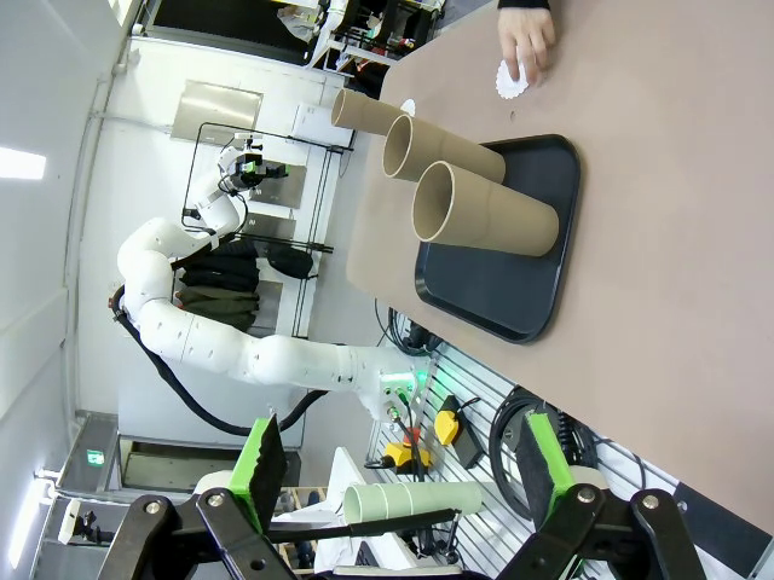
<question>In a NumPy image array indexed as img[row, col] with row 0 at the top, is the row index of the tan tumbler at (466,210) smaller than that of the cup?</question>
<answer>No</answer>
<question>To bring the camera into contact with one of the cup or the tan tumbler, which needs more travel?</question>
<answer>The cup</answer>
